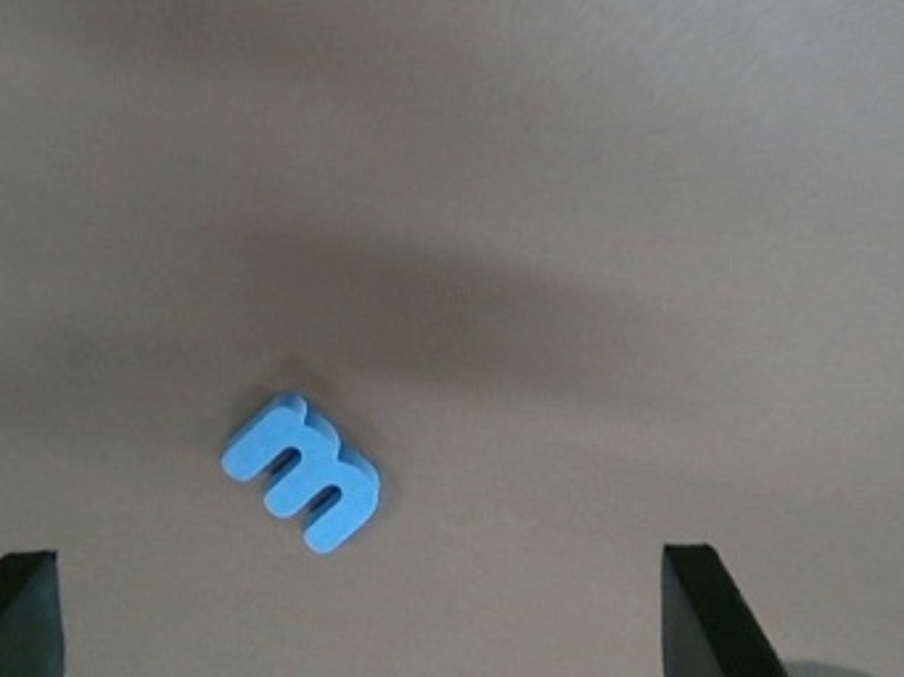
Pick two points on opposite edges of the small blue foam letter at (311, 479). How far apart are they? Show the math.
Actual size: about 3.7 cm
Endpoints: (253, 421), (360, 528)
Size in the image = sqrt((360 - 253)^2 + (528 - 421)^2) = 151 px
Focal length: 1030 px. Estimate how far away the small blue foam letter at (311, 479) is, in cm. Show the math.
Depth = focal length * actual size / size in the image = 1030 * 3.7 / 151 = 25.2 cm
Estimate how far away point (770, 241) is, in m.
0.235
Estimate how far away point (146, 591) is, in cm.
25.9
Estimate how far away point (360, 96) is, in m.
0.229
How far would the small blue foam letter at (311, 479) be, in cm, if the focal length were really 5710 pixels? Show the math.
Depth = focal length * actual size / size in the image = 5710 * 3.7 / 151 = 139.9 cm
